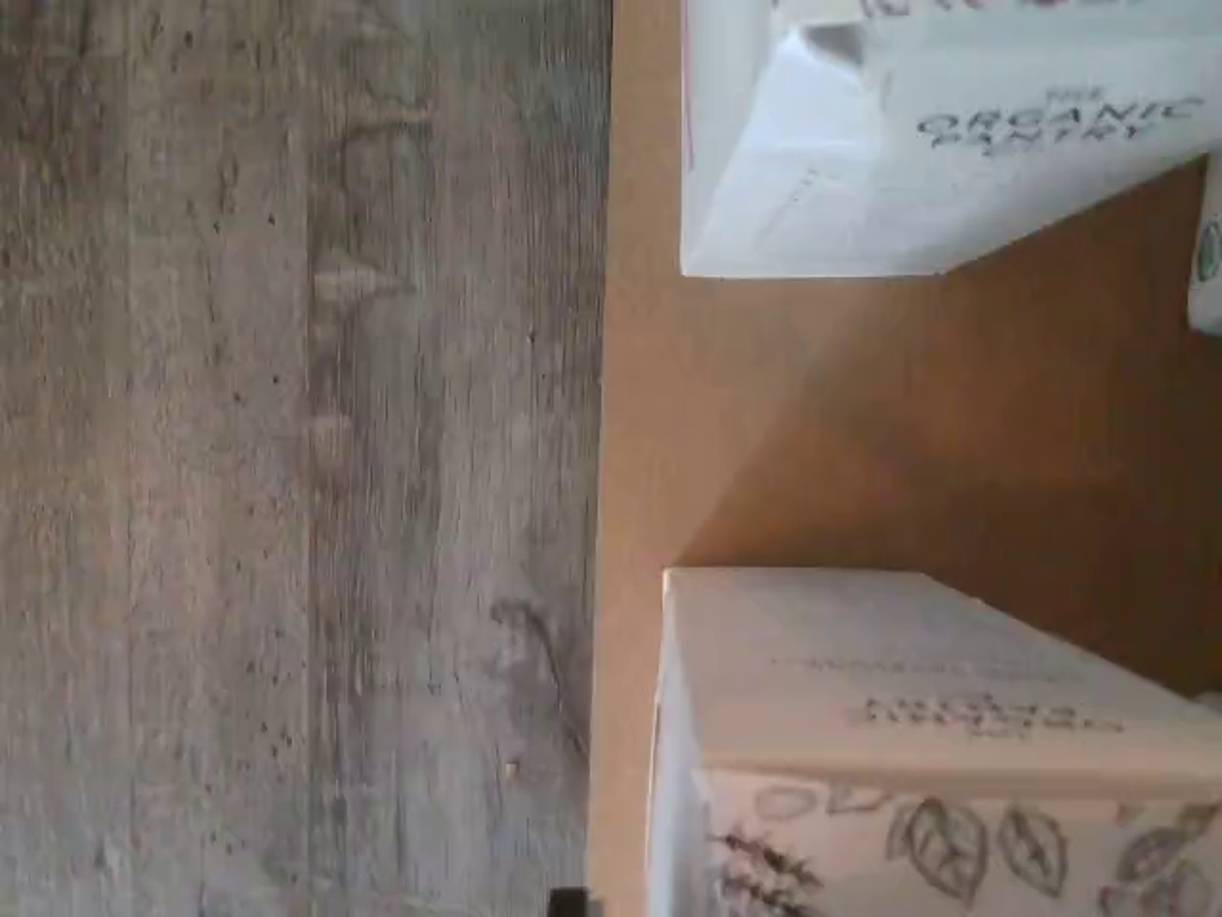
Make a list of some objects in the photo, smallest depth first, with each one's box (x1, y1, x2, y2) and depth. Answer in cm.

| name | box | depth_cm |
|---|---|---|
| white printed box | [647, 569, 1222, 917] | 11.8 |
| white printed box | [680, 0, 1222, 277] | 13.9 |
| brown cardboard sheet | [588, 0, 1222, 917] | 29.1 |

